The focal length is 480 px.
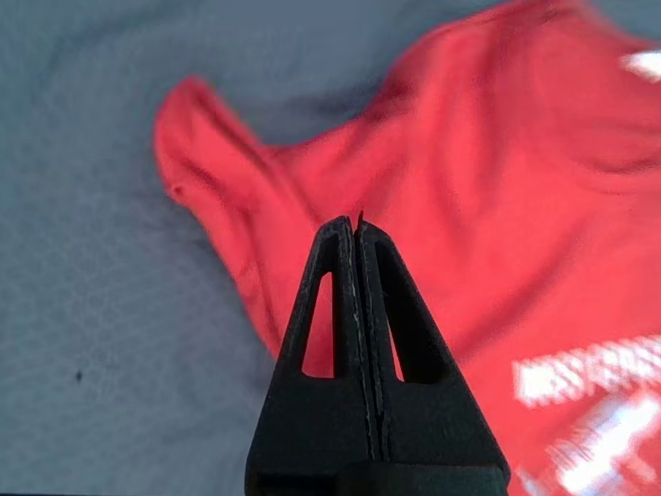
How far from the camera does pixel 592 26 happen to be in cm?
27.8

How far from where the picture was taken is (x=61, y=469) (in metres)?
0.191

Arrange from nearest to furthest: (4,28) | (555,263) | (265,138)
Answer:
(4,28) < (265,138) < (555,263)

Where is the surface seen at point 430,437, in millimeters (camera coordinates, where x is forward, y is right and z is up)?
(73, 15, -29)

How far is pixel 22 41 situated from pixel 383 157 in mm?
155

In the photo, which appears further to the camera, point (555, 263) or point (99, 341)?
point (555, 263)

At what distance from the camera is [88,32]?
176 millimetres

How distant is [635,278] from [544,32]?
0.173 m

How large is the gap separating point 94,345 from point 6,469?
60 mm

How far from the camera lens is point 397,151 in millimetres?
232

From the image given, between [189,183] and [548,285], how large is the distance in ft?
0.712

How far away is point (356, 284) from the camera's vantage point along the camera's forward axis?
0.103 metres

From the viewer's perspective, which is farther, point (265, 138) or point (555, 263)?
point (555, 263)

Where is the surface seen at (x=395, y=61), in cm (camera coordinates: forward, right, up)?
(24.7, 3.3, 9.6)

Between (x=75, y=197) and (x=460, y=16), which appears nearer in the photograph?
(x=75, y=197)

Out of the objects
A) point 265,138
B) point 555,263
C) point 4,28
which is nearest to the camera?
point 4,28

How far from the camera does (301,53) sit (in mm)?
220

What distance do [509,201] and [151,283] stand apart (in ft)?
0.632

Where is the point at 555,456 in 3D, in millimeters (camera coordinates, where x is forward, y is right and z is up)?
(308, 144, -134)

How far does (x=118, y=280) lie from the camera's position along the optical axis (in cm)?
18.9

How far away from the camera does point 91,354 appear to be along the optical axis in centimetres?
18.9

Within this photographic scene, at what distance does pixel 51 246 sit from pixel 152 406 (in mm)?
80

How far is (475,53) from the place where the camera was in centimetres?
24.8
